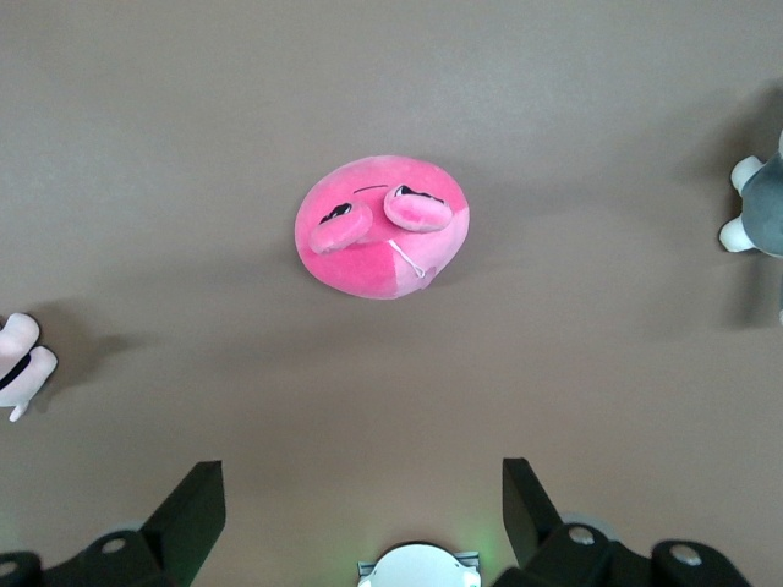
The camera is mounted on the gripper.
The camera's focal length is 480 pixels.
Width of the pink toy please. around 188 mm
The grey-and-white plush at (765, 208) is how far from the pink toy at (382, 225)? around 412 mm
